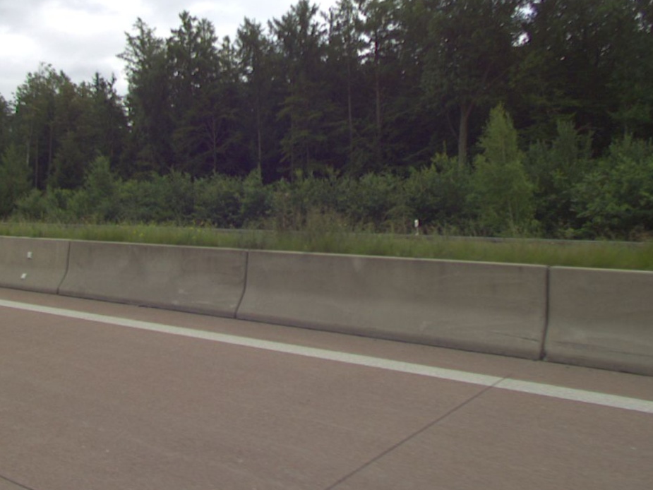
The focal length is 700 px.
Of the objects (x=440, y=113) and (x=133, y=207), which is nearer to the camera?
(x=133, y=207)

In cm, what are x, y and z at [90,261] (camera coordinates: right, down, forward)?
(-350, 25, 1012)

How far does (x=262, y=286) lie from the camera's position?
331 inches

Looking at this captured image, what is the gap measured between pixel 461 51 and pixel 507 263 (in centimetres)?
5966

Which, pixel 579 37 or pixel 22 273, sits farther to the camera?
pixel 579 37

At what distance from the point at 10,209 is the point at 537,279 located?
74312 mm

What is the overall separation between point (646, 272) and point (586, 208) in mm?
39467

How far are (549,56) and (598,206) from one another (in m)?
22.6

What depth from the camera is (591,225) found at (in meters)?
40.4

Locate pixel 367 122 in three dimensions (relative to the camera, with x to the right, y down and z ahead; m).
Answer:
(4.36, -13.04, 77.57)

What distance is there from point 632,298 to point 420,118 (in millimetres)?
70465

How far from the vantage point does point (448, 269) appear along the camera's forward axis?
7251 millimetres

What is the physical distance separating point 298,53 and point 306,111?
673cm

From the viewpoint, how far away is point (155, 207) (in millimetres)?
60514

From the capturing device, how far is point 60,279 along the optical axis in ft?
34.1

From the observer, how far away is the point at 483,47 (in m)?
59.5

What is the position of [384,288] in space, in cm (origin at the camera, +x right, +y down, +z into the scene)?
(58, 43, 760)

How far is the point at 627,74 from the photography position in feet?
192

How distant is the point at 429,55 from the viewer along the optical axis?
65.7 m

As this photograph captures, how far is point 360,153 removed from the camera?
2844 inches

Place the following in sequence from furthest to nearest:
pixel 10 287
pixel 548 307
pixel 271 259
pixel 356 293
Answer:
pixel 10 287 → pixel 271 259 → pixel 356 293 → pixel 548 307

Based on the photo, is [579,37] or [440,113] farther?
[440,113]

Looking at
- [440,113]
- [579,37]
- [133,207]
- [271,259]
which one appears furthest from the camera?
[440,113]
